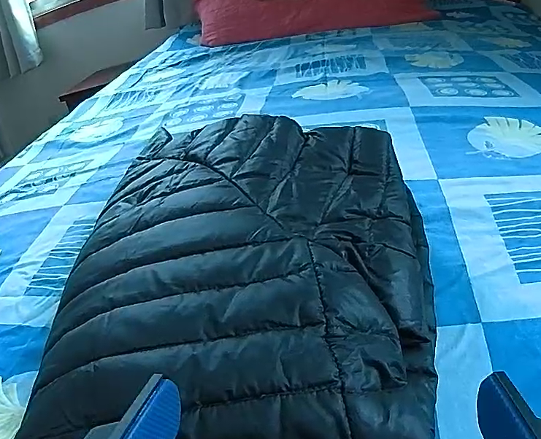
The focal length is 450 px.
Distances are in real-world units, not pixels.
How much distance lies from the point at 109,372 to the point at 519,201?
1.341 ft

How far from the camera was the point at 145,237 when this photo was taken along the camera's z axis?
0.299 metres

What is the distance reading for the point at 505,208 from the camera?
0.411m

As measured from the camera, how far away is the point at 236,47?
4.302 ft

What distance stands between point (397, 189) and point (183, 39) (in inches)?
59.17

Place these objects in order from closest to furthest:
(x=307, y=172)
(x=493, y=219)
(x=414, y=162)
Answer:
(x=307, y=172), (x=493, y=219), (x=414, y=162)

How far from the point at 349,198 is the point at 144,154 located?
26.7 centimetres

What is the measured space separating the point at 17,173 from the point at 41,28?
165.6 cm

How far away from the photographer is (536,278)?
0.322 m

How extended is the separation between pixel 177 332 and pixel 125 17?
2.061 metres

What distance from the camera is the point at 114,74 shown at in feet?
5.966

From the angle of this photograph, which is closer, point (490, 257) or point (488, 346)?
point (488, 346)

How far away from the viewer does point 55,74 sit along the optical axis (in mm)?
2068

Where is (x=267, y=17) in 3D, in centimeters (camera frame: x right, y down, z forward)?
(-2.6, -67.1, 139.4)

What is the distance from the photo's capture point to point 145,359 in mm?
205

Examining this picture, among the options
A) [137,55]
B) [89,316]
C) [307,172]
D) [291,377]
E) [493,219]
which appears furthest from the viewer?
[137,55]

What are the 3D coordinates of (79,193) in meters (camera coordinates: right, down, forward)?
(-0.278, -0.042, 0.613)

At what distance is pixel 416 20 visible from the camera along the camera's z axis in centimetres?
131.0

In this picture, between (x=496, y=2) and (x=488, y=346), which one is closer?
(x=488, y=346)

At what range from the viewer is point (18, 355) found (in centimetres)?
35.6

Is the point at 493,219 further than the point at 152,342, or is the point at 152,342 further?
the point at 493,219

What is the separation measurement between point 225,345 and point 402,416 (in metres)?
0.085

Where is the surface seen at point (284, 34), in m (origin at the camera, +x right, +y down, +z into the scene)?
(0.031, -0.594, 1.361)
